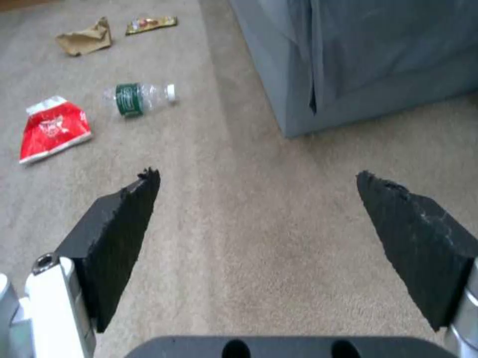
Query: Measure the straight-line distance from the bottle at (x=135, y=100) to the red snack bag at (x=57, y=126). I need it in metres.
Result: 0.194 m
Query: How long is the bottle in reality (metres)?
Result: 0.176 m
